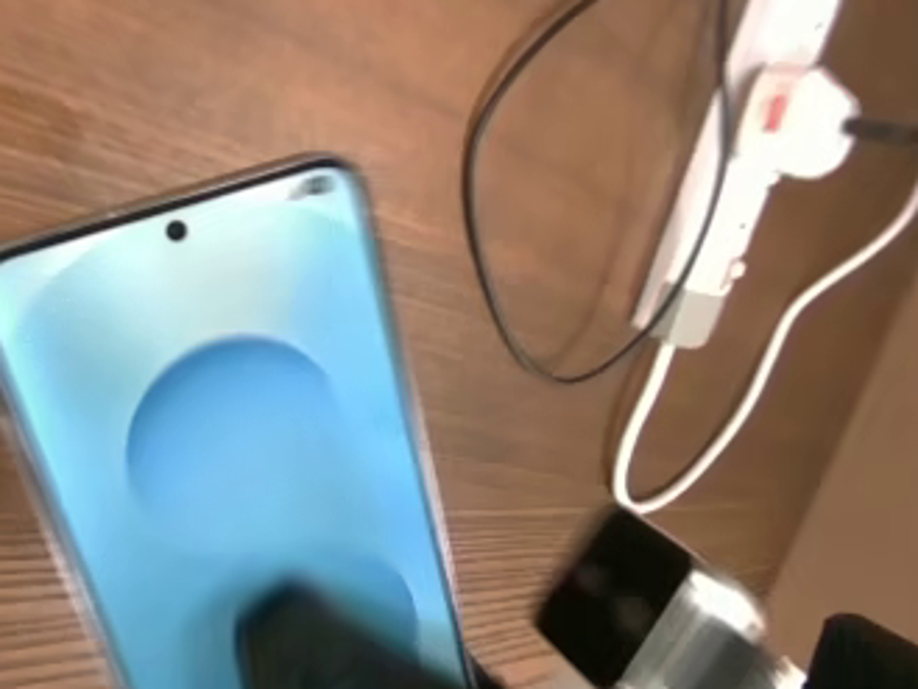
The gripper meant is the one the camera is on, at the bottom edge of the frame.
In the wrist camera image, the vertical offset of the phone seen at (185,338) from the gripper's pointing line is 0.4 centimeters up.
To be level with the phone seen at (185,338), the gripper must still advance 7.0 centimeters.
The side-to-side move that centers the gripper on the phone seen at (185,338) is 3.2 centimeters left.
